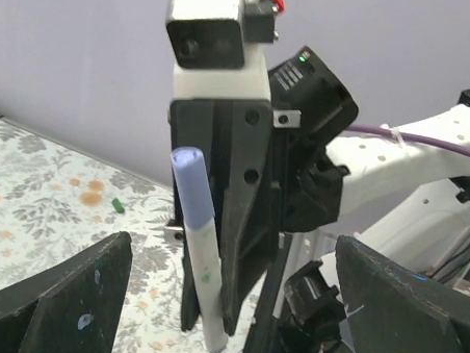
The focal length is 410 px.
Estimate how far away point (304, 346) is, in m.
0.577
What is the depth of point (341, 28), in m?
0.633
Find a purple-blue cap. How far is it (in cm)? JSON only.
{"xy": [187, 159], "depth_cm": 14.7}
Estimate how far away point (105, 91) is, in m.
0.807
